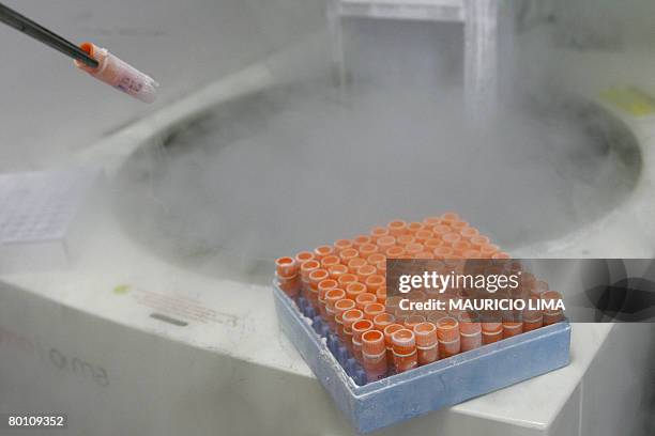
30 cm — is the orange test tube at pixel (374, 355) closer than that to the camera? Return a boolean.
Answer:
false
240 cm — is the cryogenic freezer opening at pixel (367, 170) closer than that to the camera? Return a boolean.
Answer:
true
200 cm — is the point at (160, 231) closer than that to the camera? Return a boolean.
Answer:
true
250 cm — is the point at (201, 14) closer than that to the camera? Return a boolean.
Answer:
true
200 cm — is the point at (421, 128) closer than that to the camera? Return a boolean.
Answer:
true
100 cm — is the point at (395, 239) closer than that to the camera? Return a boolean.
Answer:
true
